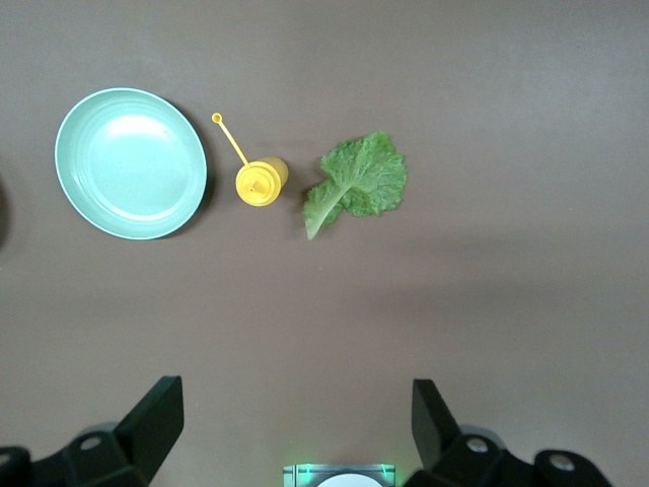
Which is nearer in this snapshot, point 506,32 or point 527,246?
point 506,32

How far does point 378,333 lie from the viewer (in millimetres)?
617

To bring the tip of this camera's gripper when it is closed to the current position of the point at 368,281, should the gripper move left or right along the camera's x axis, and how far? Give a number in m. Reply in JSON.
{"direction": "right", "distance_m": 0.073}

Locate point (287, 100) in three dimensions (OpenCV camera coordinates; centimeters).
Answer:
(-5.3, -19.4, 52.7)

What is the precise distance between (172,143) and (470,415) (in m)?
0.635

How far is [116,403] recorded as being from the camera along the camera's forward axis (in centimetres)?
63.9

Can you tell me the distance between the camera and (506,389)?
25.56 inches

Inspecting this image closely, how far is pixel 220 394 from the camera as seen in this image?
0.639 m

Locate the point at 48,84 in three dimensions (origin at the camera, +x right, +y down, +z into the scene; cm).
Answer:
(-36.9, -21.2, 51.4)

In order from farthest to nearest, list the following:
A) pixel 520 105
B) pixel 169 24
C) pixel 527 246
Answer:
pixel 527 246
pixel 520 105
pixel 169 24

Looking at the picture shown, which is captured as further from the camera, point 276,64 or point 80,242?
point 80,242

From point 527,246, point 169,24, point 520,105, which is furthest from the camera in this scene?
point 527,246

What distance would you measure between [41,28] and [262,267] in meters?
0.419

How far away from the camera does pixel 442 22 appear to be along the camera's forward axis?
1.663ft

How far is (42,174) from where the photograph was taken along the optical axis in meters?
0.544

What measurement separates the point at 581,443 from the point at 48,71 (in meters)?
1.010

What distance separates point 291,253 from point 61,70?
389 mm

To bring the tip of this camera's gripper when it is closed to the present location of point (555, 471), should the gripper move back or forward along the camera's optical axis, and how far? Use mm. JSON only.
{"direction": "back", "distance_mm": 71}

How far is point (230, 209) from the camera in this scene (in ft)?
1.845

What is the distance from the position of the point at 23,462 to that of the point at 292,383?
1.838 ft

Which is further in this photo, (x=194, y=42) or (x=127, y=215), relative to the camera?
(x=127, y=215)

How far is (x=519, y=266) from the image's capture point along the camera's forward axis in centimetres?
59.6

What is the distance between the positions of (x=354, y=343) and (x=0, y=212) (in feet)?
1.812

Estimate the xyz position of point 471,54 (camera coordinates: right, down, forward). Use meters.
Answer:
(0.191, -0.253, 0.517)

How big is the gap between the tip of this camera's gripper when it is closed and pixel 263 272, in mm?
433

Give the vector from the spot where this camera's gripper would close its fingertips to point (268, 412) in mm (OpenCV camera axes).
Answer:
(-87, 218, 486)

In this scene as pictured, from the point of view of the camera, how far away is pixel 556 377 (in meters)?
0.646
